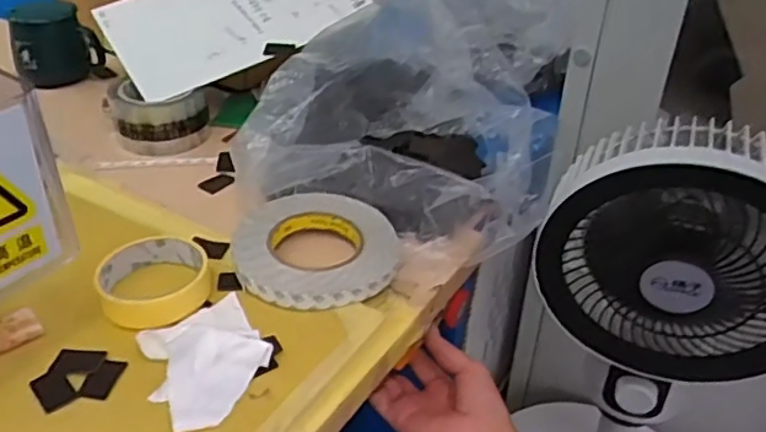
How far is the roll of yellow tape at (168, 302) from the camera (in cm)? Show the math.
Opposite edges: (93, 282), (212, 282)
True span ~ 9.5 cm
Apparent span = 212 - 93 = 119 px
Focal length ~ 700 px
Distance from the camera = focal length * true span / apparent span = 700 * 9.5 / 119 = 55.9 cm
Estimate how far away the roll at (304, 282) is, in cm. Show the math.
Opposite edges: (231, 248), (401, 248)
True span ~ 14.7 cm
Apparent span = 401 - 231 = 170 px
Distance from the camera = focal length * true span / apparent span = 700 * 14.7 / 170 = 60.5 cm
